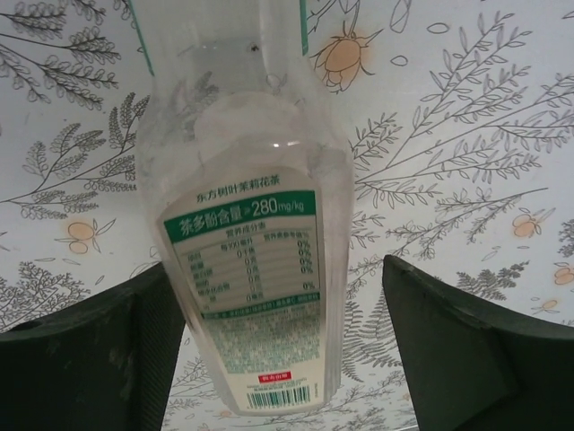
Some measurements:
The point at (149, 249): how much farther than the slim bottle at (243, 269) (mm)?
72 mm
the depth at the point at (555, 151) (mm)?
153 mm
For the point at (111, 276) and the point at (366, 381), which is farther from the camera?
the point at (366, 381)
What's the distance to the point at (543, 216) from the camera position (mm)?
177 mm
